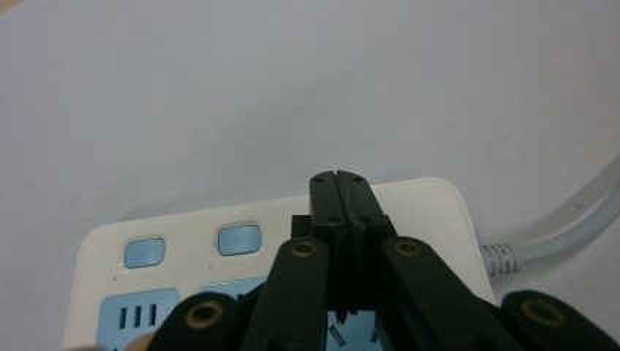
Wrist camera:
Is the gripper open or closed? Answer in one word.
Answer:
Closed
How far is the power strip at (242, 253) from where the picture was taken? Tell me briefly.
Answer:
Roughly 13.0 cm from the viewpoint.
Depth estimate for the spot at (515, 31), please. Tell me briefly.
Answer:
The camera is 19.0 cm from the spot at (515, 31).
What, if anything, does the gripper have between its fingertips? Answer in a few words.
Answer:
Nothing that can be seen
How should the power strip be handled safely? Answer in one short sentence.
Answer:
Hold it by its plastic casing and avoid pulling on the cable or poking anything into the sockets.
